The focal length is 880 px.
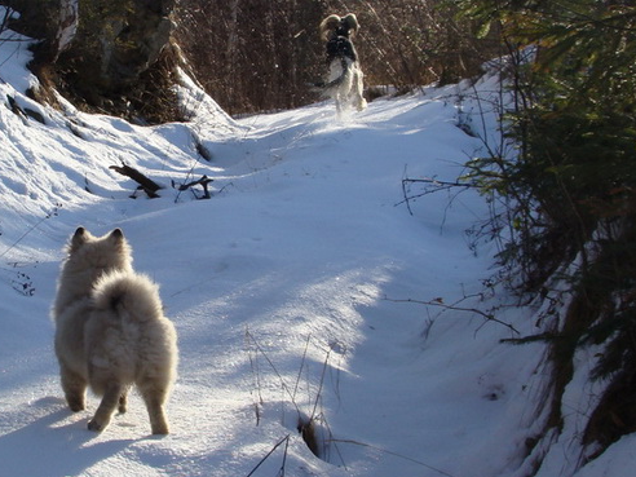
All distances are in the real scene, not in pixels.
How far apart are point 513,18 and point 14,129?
8.37 metres

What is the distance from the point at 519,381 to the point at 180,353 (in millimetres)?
2362

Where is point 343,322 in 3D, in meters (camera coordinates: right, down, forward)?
(0.19, 0.68, 7.18)

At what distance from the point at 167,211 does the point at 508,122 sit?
18.0 feet

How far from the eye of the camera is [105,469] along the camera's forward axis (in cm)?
422

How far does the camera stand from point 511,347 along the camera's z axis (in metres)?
5.90

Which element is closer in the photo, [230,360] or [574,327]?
[574,327]

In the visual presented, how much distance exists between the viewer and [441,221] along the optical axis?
11078 mm

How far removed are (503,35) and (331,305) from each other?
11.0 feet

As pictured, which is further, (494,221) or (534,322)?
(494,221)

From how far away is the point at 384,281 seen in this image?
8.27m

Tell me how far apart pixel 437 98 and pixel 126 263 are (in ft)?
40.2

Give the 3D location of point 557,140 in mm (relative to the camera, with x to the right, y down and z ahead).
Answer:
(1211, -504, 4644)

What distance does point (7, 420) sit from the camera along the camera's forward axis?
15.9ft

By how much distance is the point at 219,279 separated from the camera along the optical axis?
26.2ft

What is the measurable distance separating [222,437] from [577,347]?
190cm

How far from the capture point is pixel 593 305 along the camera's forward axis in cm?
475

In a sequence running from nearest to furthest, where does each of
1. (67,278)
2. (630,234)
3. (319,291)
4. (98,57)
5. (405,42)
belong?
(630,234)
(67,278)
(319,291)
(98,57)
(405,42)

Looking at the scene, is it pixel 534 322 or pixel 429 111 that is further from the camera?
pixel 429 111

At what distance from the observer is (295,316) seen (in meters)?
7.06

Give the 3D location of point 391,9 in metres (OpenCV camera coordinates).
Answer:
(1.89, -5.99, 23.15)

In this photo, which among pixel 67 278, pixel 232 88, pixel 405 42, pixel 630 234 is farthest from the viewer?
pixel 232 88

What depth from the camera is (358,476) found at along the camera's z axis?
190 inches
